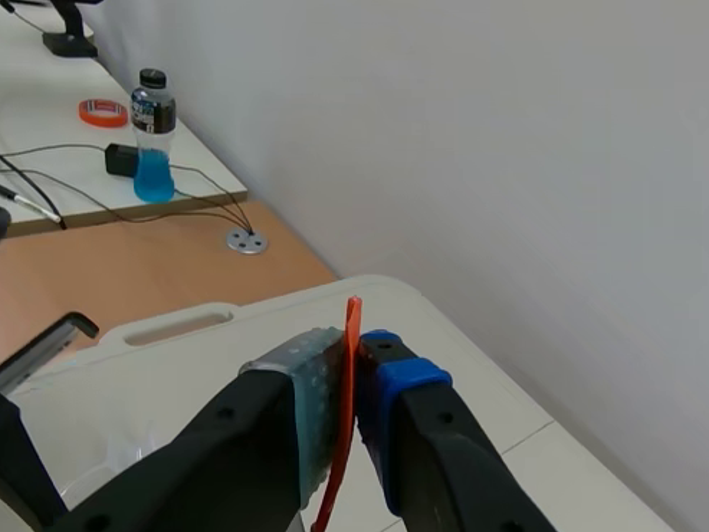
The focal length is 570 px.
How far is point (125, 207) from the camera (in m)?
0.96
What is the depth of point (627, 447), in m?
0.69
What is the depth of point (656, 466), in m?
0.67
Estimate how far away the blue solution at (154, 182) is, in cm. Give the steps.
Actual size ≈ 8.9 cm
Edge pixels: (154, 150), (154, 202)
Apparent size = 202 − 150 = 52 px
Distance = focal length × actual size ÷ apparent size = 570 × 8.9 ÷ 52 = 97.6 cm
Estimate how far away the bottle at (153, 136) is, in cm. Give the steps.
Actual size ≈ 22.3 cm
Edge pixels: (153, 69), (153, 202)
Apparent size = 202 − 69 = 133 px
Distance = focal length × actual size ÷ apparent size = 570 × 22.3 ÷ 133 = 95.6 cm
